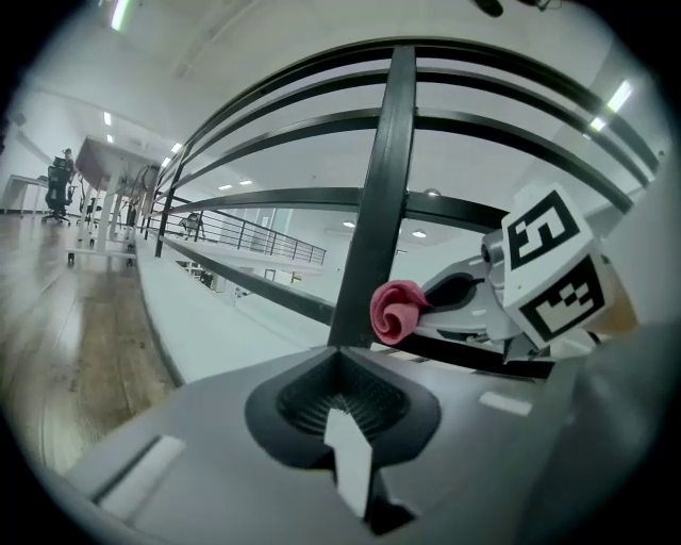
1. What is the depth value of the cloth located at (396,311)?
Close to 15.8 cm.
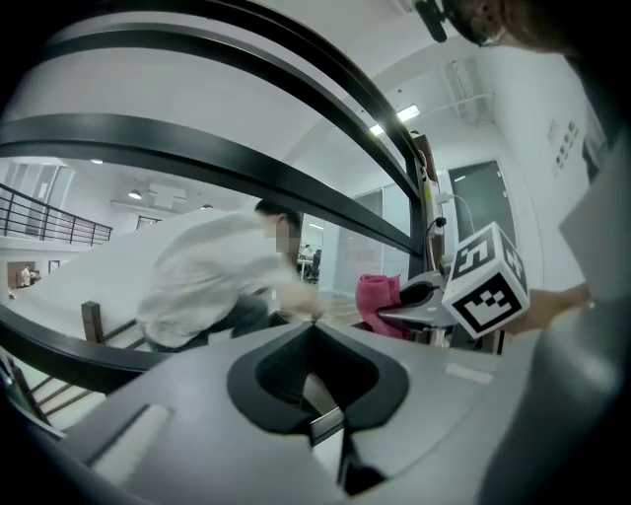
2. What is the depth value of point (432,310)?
Close to 13.2 cm.
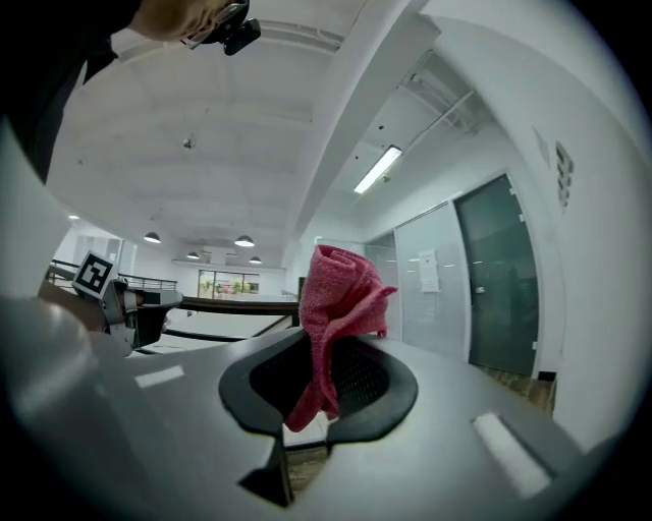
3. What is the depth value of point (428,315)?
Close to 190.2 cm.
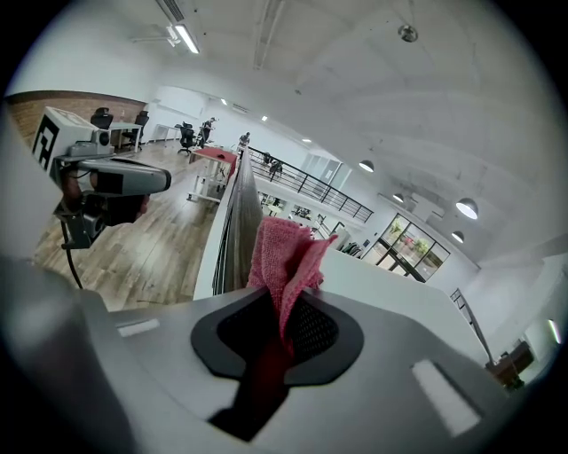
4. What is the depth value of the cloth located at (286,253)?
Close to 10.0 cm.
